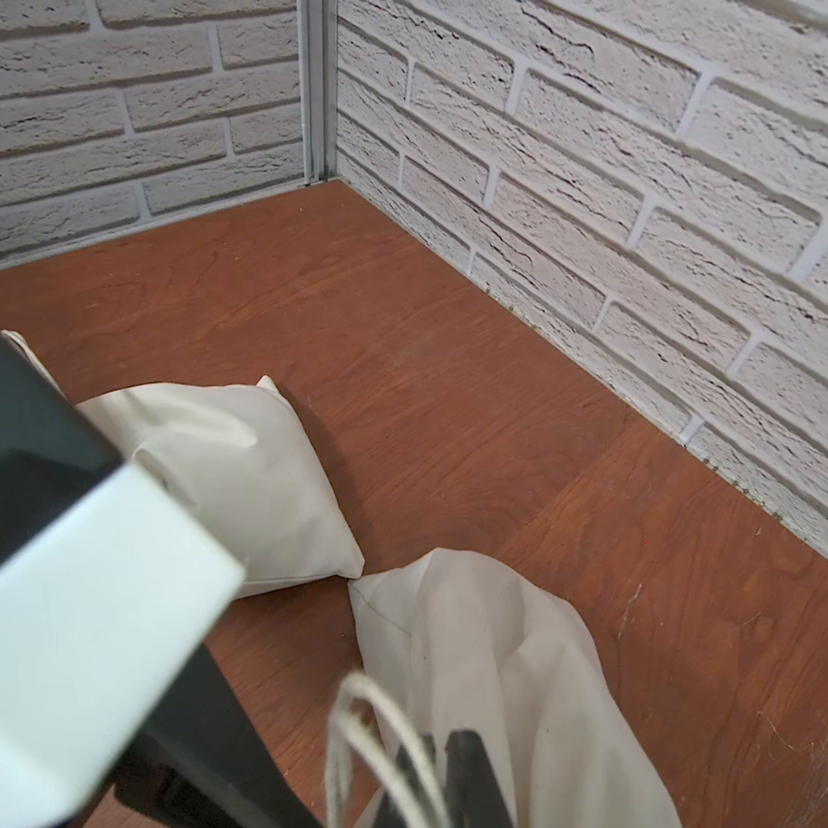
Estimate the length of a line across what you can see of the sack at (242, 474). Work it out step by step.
Physical size ~ 17.3 cm
Edges: (165, 383), (328, 576)
Size in pixels = sqrt((328 - 165)**2 + (576 - 383)**2) = 253 px
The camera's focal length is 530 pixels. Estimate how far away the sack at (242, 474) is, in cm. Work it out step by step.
Distance from the camera = focal length * physical size / size in pixels = 530 * 17.3 / 253 = 36.2 cm
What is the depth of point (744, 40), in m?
0.369
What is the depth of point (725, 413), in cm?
49.9
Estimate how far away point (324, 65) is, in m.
0.669
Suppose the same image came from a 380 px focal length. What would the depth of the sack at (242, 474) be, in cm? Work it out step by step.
Distance from the camera = focal length * physical size / size in pixels = 380 * 17.3 / 253 = 26.0 cm
